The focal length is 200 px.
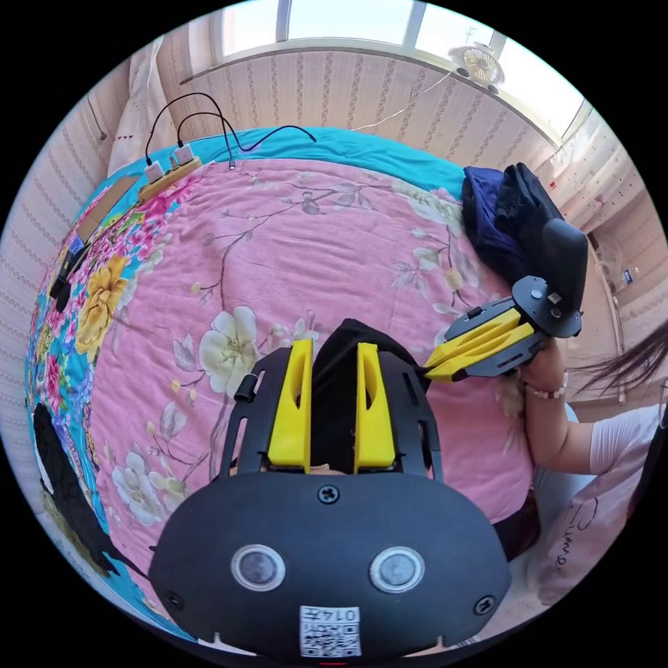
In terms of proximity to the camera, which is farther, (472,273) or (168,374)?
(472,273)

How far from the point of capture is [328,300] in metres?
0.262

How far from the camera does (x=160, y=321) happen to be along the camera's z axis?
233 millimetres

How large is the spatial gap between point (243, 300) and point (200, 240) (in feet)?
0.552

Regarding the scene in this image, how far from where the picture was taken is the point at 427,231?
12.02 inches

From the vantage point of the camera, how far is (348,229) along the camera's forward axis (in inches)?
11.60

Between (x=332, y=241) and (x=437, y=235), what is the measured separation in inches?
7.78

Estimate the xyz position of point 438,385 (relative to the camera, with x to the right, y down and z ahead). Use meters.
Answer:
(0.140, 0.060, 0.243)

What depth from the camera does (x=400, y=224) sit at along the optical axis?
1.009 feet

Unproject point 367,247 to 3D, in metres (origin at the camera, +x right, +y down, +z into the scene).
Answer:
(0.051, -0.150, 0.290)

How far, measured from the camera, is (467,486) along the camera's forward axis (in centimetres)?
20.6

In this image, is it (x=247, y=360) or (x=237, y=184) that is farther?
(x=237, y=184)

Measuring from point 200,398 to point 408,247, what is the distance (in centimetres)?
38.7

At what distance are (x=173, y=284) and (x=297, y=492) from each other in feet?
1.161

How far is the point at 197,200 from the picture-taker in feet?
1.001

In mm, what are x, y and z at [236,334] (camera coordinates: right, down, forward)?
(-128, -9, 235)

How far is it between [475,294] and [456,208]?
0.762 feet

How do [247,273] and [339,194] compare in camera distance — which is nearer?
[247,273]

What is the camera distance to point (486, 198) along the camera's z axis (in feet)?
0.909

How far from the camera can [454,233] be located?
307mm

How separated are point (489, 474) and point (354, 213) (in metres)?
0.499
